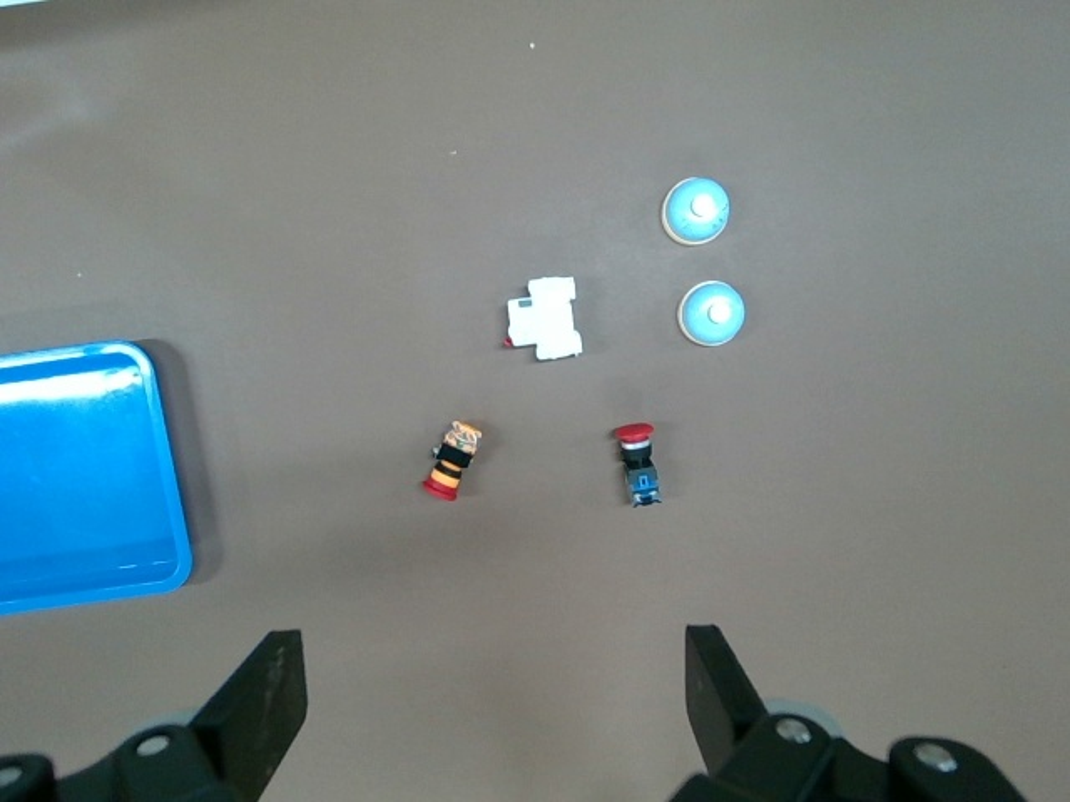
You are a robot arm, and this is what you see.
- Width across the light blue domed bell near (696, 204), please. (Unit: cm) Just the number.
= 6
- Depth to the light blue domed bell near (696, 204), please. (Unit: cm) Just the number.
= 61
